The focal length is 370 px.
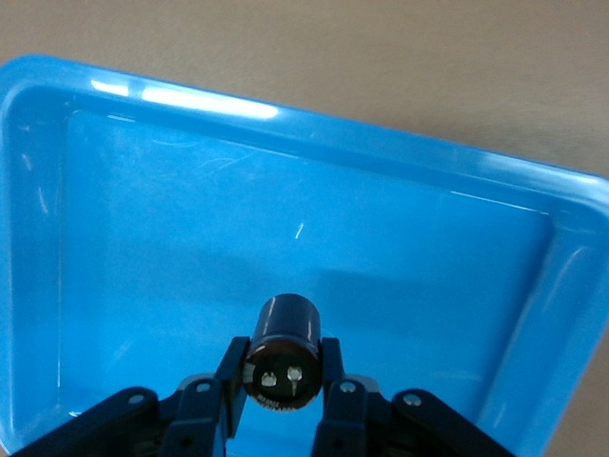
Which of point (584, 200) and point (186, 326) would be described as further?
point (186, 326)

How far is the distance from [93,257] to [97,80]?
11.1 cm

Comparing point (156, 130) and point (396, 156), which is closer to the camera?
point (396, 156)

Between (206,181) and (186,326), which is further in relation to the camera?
(186,326)

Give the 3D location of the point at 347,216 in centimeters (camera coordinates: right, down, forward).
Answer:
(2.3, -0.9, 21.2)

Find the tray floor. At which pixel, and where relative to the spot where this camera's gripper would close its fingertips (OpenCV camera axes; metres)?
(144, 190), offset (-0.086, -0.087, 0.052)

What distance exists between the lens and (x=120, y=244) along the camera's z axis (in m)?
0.227

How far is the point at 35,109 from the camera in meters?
0.192

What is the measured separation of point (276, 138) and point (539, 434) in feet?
0.717

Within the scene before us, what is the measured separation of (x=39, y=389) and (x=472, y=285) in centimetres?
29.0

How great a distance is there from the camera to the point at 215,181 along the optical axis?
0.695 feet

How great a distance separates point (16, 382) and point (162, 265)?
120 mm

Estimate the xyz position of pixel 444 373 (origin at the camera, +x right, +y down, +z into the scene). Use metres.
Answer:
(0.088, 0.090, 0.235)

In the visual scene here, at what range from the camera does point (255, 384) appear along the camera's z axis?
135mm

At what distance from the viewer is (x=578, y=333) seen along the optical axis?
7.53 inches

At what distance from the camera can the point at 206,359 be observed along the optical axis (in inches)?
9.66

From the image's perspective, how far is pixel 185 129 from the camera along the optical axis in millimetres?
202

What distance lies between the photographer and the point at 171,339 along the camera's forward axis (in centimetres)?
24.3

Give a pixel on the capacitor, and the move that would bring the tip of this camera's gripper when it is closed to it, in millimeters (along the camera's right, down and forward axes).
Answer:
(286, 337), offset (3, -24, -28)
